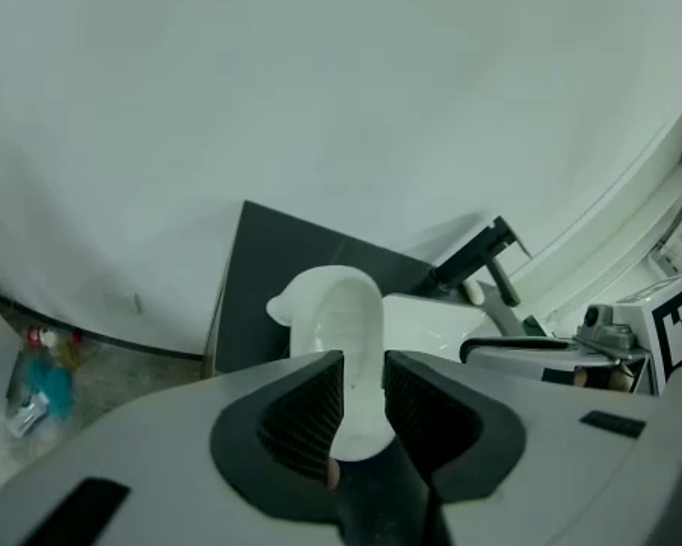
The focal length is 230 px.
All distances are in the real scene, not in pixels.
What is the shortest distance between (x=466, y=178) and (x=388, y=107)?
0.580 feet

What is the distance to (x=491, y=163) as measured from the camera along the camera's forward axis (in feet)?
0.919

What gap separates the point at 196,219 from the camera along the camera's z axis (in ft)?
0.933

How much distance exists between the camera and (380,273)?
0.355m

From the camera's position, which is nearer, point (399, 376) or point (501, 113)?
point (399, 376)

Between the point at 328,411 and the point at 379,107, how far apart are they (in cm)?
26.7

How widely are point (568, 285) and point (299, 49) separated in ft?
8.331

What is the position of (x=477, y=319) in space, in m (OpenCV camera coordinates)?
(0.333, 0.122, 0.507)

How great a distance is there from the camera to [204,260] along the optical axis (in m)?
0.351

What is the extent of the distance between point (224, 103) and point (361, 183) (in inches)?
7.32

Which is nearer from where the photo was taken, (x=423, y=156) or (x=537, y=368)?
(x=537, y=368)

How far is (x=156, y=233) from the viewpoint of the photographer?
0.288 meters

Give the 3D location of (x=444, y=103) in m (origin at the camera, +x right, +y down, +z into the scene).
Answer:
(0.117, -0.194, 0.202)

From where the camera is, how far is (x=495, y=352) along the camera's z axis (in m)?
0.141

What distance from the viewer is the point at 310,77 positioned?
17.0 cm

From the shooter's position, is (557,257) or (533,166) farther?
(557,257)

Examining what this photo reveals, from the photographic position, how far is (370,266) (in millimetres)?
348
